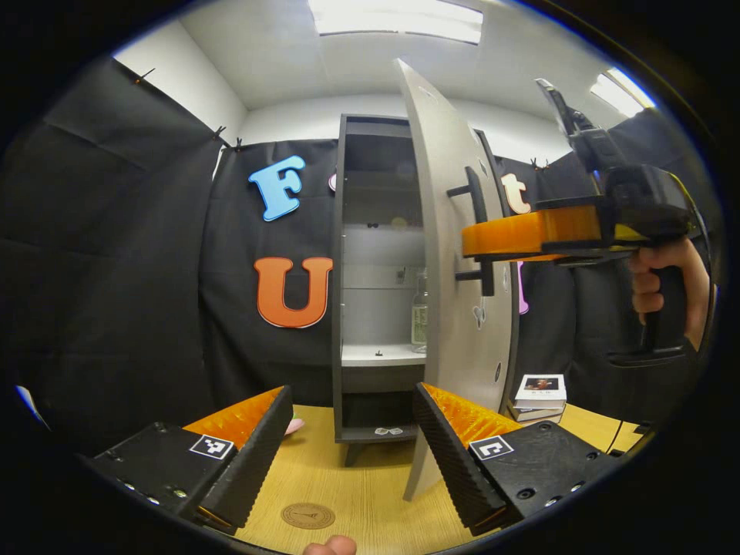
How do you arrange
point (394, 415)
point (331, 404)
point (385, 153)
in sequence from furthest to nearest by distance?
point (331, 404) → point (385, 153) → point (394, 415)

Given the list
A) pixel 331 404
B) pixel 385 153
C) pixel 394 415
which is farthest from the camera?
pixel 331 404

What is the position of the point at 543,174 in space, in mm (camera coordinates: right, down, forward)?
(945, -627, 977)

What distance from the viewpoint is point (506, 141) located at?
1287mm

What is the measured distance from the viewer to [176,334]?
0.654 m

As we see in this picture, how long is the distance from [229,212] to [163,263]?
0.375 meters

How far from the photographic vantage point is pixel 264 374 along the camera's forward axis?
0.804m

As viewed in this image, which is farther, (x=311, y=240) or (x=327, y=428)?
(x=311, y=240)

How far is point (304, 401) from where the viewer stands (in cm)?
79.3

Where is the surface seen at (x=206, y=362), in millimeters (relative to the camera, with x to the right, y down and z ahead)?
(-641, 385, 767)

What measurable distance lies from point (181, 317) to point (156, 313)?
109mm

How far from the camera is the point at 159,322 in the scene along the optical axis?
0.599 metres

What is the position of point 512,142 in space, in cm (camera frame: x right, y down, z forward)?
(102.6, -108.4, 128.2)

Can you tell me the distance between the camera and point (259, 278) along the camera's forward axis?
85.0cm

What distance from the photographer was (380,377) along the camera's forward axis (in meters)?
0.650

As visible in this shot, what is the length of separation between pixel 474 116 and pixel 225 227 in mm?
1825

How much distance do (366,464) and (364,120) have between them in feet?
3.121

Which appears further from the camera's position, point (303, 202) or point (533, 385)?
point (303, 202)

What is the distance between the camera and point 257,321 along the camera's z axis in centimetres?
82.0

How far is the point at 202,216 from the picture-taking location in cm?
79.7

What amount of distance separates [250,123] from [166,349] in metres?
1.914

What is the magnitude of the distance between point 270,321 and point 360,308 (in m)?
0.364

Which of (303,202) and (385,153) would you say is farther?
(303,202)
